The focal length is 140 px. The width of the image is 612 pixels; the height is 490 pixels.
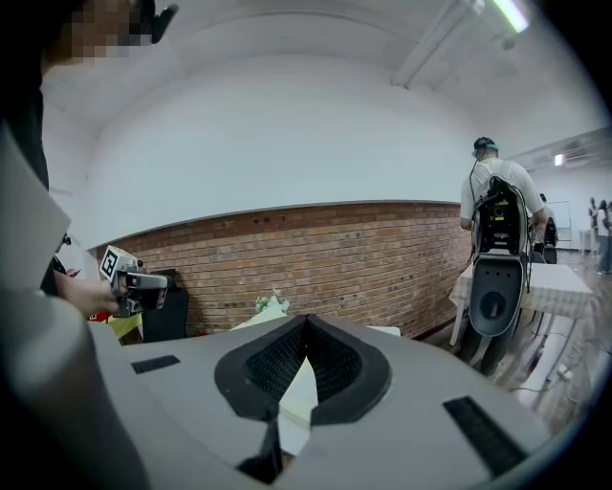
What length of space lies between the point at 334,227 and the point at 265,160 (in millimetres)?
649

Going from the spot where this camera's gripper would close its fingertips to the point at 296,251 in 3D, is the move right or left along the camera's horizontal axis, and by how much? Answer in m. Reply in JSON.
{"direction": "left", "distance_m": 0.072}

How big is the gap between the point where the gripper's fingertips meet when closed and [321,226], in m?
0.93

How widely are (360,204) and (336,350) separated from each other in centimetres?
110.7

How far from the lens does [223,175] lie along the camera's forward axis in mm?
801

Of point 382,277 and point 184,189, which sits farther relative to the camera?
point 382,277

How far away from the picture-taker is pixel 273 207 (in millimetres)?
849

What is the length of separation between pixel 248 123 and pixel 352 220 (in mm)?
1030

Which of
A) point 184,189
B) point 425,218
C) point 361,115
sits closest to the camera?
point 184,189

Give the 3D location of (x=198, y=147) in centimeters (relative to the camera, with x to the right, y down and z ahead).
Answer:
(-77.5, -68.1, 76.1)

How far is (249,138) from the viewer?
0.80 metres

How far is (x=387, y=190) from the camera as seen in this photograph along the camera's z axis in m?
0.92

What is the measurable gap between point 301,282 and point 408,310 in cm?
104.8

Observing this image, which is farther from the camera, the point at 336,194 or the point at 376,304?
the point at 376,304

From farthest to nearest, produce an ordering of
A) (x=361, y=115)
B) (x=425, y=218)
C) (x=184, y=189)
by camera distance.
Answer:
(x=425, y=218) → (x=361, y=115) → (x=184, y=189)

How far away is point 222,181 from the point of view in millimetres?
803

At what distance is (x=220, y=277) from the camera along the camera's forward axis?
3.124 ft

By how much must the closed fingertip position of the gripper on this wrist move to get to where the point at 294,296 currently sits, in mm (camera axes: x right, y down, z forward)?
(-95, 323, 903)

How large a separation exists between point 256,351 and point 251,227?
100.0cm

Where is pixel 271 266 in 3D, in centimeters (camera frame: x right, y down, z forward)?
(-26.0, 15.6, 98.8)

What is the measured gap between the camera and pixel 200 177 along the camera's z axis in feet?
2.57

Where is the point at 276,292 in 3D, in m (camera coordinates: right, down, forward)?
(-0.184, 0.282, 0.813)

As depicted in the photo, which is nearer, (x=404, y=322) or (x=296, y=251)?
(x=296, y=251)

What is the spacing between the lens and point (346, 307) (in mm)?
1052

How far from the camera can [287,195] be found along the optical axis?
852mm

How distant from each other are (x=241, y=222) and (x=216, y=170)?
1.274 ft

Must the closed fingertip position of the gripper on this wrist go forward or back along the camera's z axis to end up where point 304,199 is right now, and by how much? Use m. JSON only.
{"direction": "forward", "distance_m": 0.758}
